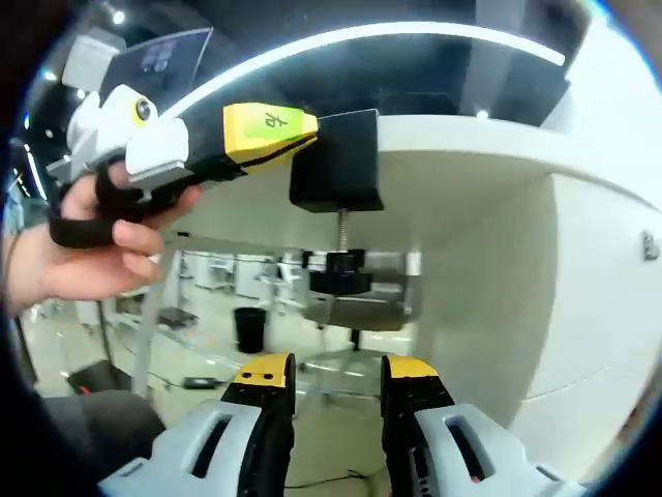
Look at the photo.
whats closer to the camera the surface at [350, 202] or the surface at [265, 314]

surface at [350, 202]

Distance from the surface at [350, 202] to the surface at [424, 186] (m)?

0.066

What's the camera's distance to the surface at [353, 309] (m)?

1.061

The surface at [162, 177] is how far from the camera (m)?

0.077

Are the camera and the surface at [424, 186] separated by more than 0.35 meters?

No

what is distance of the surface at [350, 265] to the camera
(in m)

0.124

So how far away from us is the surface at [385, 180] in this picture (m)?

0.141

